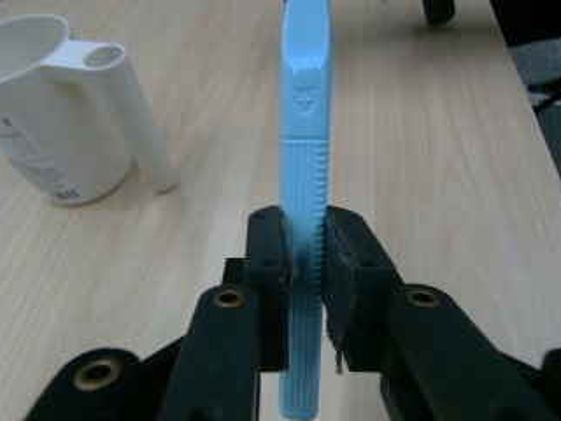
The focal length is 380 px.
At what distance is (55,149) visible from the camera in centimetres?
21.5

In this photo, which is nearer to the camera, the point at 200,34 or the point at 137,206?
the point at 137,206

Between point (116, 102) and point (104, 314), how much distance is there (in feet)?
0.38

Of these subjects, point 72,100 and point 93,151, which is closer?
point 72,100

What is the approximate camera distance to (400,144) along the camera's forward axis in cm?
26.2

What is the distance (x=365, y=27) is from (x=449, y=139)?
0.526ft

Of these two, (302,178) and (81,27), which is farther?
(81,27)

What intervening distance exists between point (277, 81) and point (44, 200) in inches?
7.90

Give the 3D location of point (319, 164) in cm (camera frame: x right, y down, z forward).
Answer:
(0.9, -1.0, 8.4)

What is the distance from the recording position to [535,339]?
0.585 ft

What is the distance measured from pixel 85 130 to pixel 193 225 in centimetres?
8.4

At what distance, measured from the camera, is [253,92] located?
0.32 meters

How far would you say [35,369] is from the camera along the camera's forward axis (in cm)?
19.2

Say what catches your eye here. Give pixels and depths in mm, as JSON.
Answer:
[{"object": "light blue toothbrush", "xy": [304, 132], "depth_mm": 83}]

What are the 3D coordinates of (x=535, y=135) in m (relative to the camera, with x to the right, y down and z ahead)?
(0.169, -0.049, 0.254)

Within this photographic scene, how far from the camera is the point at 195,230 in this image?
23.5 cm

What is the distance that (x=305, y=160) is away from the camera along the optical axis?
3.31 inches

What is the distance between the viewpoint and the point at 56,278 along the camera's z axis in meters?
0.22
